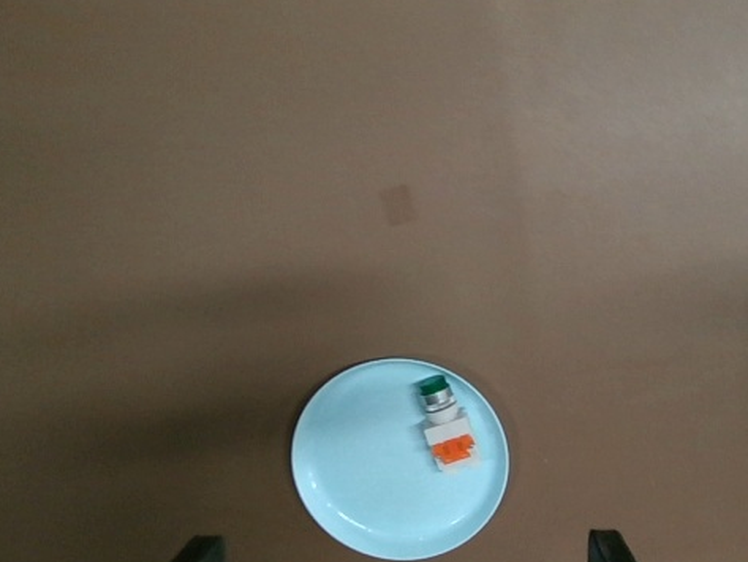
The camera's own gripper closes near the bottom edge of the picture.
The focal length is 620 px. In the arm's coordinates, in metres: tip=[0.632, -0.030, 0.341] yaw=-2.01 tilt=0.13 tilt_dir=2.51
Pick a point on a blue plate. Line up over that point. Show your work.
Blue plate: at (372, 488)
Going straight down, the gripper lands at: (447, 298)
Gap right in the picture ≈ -0.069 m
Gap up in the picture ≈ -0.167 m
Picture right, in the arm's axes = (cos(yaw), sin(yaw)) = (cos(-2.01), sin(-2.01)) = (-0.425, -0.905)
Picture up, in the arm's axes = (-sin(yaw), cos(yaw)) = (0.905, -0.425)
Move = gap right × picture right + gap up × picture up = -0.069 × (-0.425, -0.905) + (-0.167) × (0.905, -0.425) = (-0.122, 0.133) m
New position = tip + move = (0.632, -0.030) + (-0.122, 0.133) = (0.510, 0.103) m
Distance to move = √((-0.122)² + 0.133²) = 0.180 m
Lined up already (within 0.02 m)? 0.180 ≥ 0.02, so no
